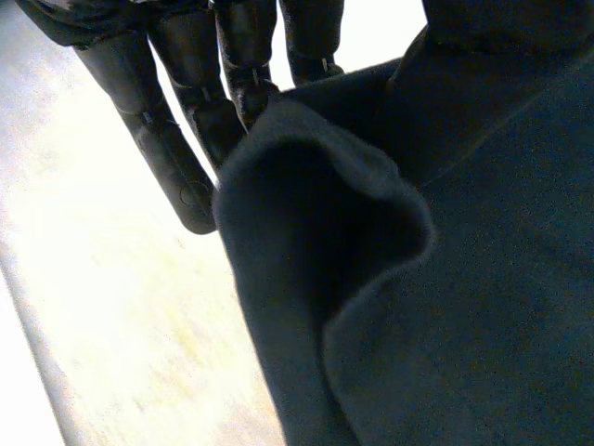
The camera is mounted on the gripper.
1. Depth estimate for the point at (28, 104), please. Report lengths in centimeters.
86.5
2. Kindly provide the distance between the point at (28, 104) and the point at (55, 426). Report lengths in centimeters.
72.9
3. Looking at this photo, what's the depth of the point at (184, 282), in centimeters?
60.5
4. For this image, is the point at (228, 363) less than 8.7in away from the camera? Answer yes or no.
no
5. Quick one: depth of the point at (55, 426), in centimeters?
55.4
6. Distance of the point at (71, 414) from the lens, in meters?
0.553
